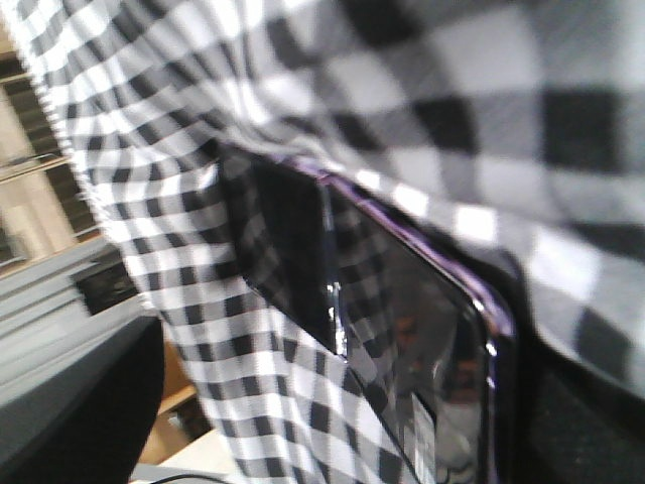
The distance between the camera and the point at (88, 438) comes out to 7.2cm.
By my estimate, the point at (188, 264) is 24.1cm from the camera.
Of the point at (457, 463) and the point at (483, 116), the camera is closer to the point at (483, 116).
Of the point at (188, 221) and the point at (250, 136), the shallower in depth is the point at (250, 136).
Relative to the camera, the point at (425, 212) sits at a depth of 10.0cm.
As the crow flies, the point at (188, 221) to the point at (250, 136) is 9.2cm.
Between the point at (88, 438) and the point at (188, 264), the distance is 17.2cm.
